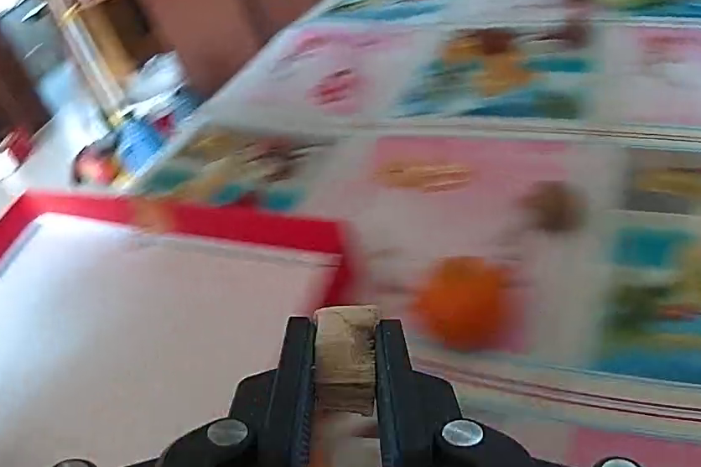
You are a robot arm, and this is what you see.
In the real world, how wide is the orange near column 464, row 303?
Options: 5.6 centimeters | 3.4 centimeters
3.4 centimeters

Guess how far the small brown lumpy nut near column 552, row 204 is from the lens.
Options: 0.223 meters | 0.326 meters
0.223 meters

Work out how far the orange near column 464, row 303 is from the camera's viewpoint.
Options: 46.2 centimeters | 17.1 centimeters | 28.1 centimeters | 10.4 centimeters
17.1 centimeters

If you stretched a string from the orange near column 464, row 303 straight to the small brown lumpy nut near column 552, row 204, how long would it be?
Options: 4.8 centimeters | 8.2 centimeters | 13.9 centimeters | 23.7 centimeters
8.2 centimeters

